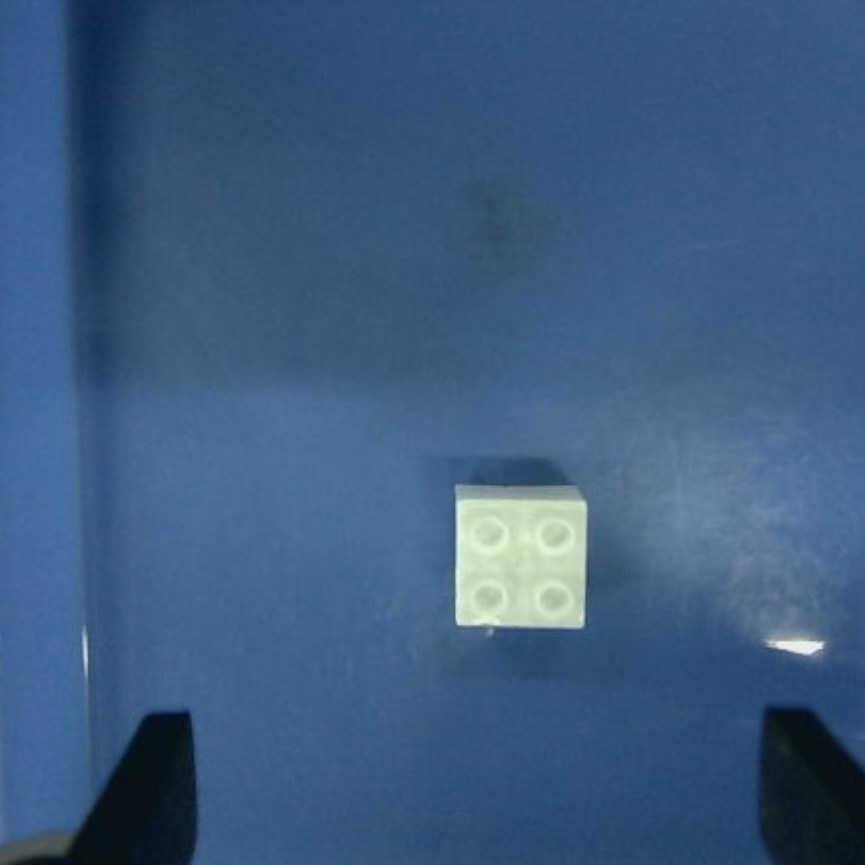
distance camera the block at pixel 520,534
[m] Approximately 0.240 m.
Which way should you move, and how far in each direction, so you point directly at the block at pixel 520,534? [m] 0.016 m to the right and 0.011 m up.
